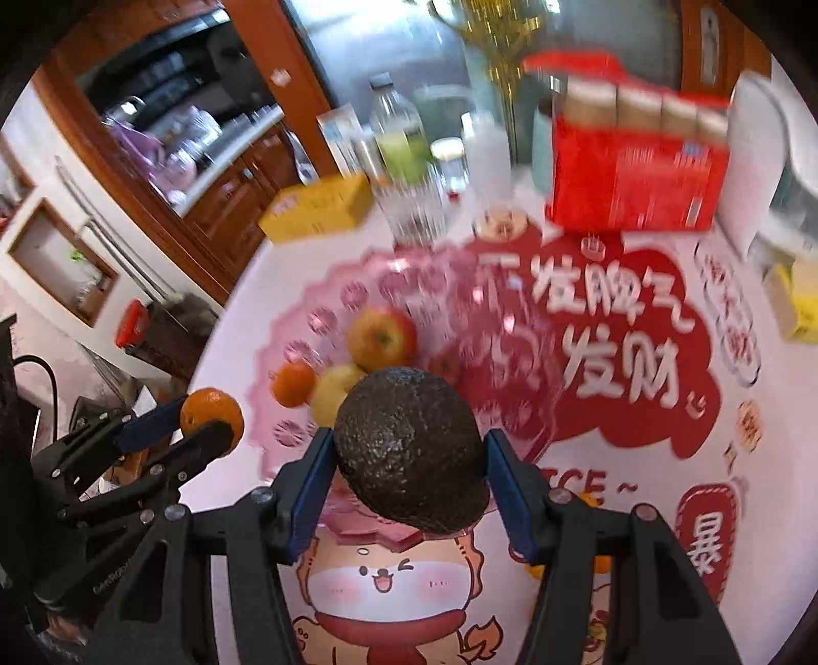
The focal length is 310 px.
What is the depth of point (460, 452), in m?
0.10
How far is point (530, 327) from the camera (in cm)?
23.7
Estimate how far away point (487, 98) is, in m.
0.37
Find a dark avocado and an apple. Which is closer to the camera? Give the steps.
Dark avocado: at (407, 437), depth ~ 10.1 cm
Apple: at (382, 338), depth ~ 27.4 cm
Depths: 10.1 < 27.4
Closer to the camera: dark avocado
